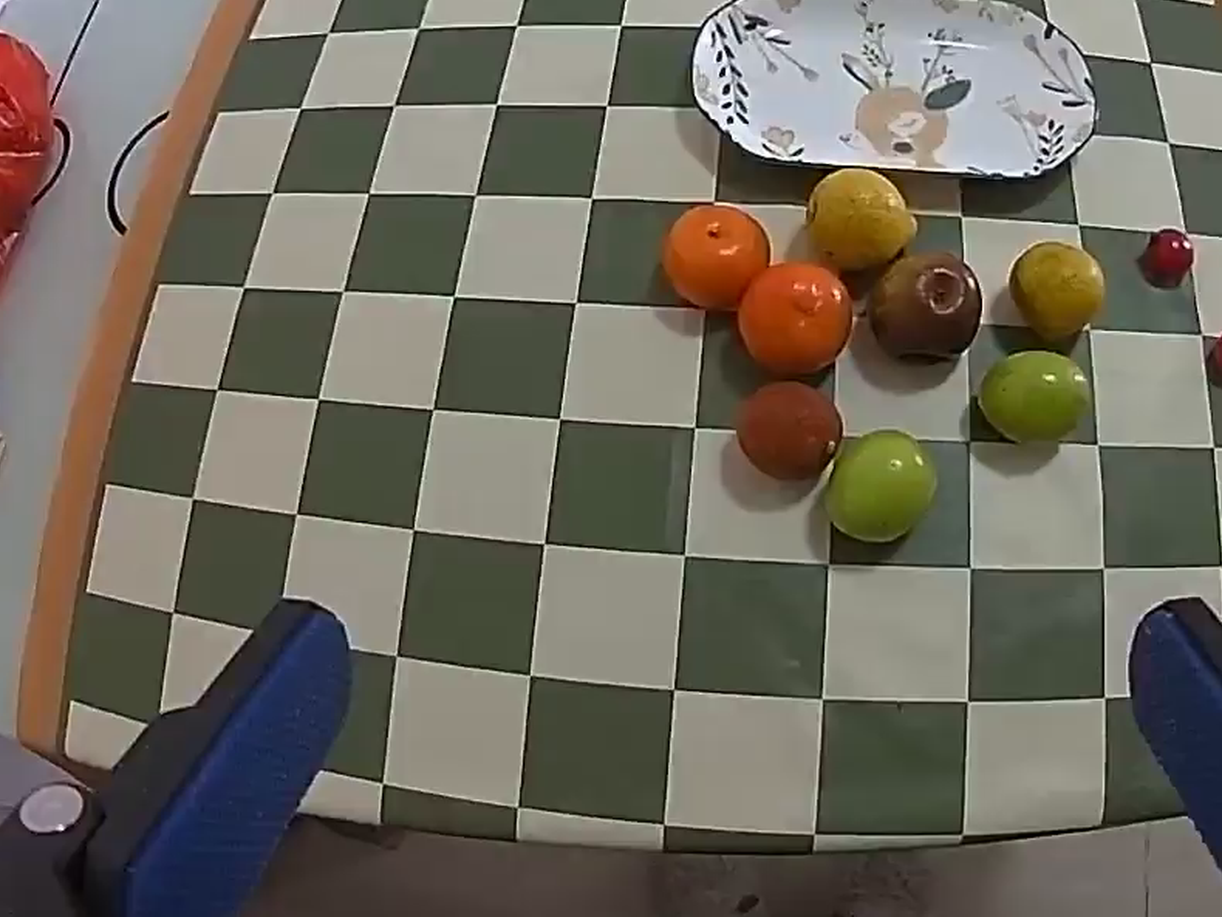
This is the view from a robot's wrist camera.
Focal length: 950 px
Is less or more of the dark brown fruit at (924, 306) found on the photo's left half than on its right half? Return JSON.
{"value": "less"}
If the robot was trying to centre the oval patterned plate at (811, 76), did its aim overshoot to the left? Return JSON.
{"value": "yes"}
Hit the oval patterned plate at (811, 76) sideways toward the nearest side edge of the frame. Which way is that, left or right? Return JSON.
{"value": "right"}
